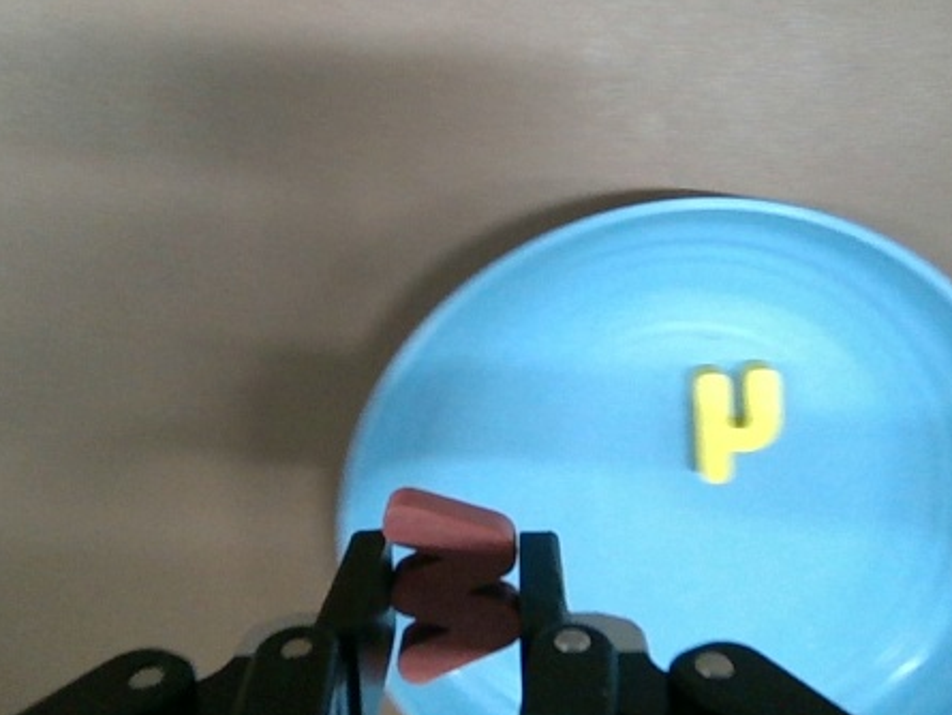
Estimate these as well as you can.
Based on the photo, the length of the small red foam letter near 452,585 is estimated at 30 millimeters.
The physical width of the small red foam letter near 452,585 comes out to 21 millimeters.
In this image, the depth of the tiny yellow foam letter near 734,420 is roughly 236 millimeters.
